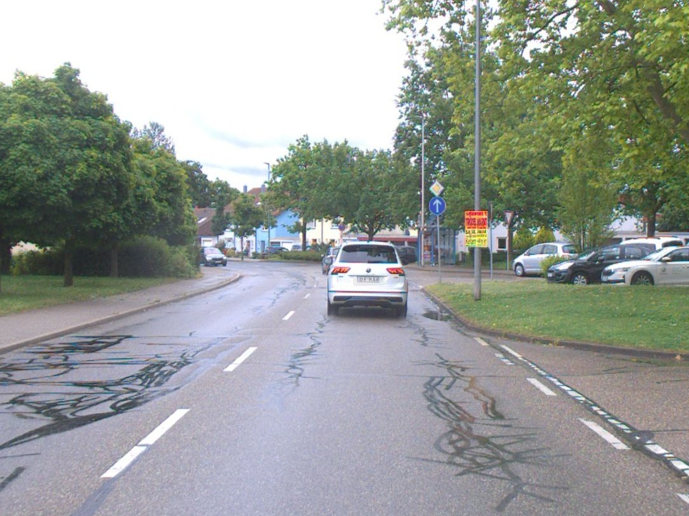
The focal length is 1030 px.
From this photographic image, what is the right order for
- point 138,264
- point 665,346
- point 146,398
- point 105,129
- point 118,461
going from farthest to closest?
point 138,264 > point 105,129 > point 665,346 > point 146,398 > point 118,461

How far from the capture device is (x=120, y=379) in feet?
41.4

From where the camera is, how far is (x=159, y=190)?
40.1 meters

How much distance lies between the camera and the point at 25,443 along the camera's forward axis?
849cm

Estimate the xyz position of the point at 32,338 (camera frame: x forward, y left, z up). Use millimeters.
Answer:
(17642, 5278, -1290)

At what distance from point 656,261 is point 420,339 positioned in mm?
16236

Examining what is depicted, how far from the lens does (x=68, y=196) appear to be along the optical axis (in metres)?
25.7

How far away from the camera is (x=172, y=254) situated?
44.9m

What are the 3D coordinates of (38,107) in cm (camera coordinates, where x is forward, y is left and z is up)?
(2592, 763, 359)

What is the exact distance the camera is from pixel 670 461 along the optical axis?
7.60 m

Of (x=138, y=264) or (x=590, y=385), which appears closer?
(x=590, y=385)

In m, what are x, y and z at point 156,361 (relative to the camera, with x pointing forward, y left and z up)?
(14.53, 2.63, -1.39)

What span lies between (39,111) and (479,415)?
1898 cm

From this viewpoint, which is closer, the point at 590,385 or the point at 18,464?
the point at 18,464

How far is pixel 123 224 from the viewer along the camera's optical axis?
33.7m

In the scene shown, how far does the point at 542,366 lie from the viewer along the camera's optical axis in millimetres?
13962

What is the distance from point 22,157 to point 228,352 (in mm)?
11870

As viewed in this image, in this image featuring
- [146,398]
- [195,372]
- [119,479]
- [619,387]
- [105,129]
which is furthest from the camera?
[105,129]

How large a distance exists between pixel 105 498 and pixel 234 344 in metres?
9.99

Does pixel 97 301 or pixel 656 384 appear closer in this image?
pixel 656 384

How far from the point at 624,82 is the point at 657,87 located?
248cm

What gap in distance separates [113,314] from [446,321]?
300 inches

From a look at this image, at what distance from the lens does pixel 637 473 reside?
23.9ft
